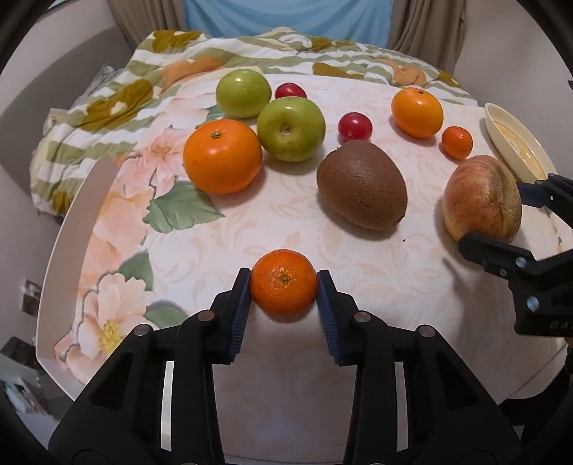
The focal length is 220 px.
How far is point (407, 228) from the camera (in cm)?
14.2
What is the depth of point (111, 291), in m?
0.123
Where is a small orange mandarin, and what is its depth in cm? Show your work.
Pixel: (283, 278)
Opposite edges: (250, 282), (317, 282)
Size in pixels = 317 - 250 = 67 px
True size ≈ 3.3 cm
Depth = focal length × true size / size in pixels = 220 × 3.3 / 67 = 10.8 cm
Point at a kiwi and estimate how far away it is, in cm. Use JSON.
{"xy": [359, 181], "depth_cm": 12.1}
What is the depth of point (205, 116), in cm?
21.9
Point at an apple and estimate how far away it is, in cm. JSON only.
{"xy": [291, 126], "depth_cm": 14.5}
